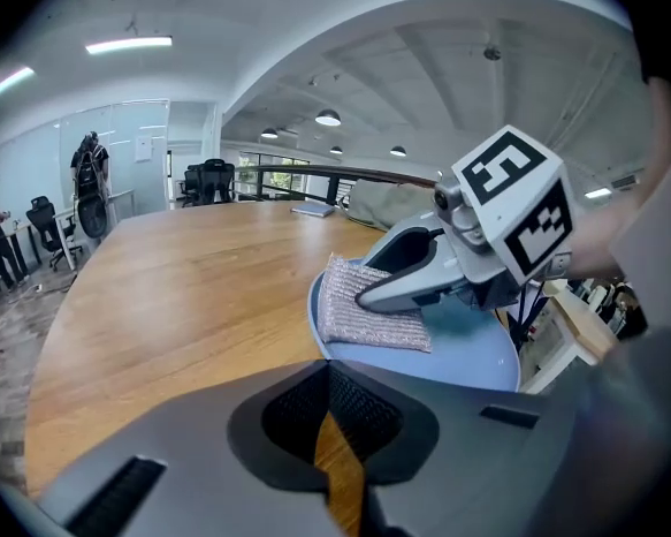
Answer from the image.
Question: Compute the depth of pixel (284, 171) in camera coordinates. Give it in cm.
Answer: That's 140.8 cm.

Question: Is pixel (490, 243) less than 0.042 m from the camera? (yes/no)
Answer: No.

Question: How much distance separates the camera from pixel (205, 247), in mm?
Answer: I'd say 288 mm.

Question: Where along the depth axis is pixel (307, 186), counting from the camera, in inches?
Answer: Roughly 203.2 in from the viewpoint.

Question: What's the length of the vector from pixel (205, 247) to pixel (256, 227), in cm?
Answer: It's about 16.0 cm.

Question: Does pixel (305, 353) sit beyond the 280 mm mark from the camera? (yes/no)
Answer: No.

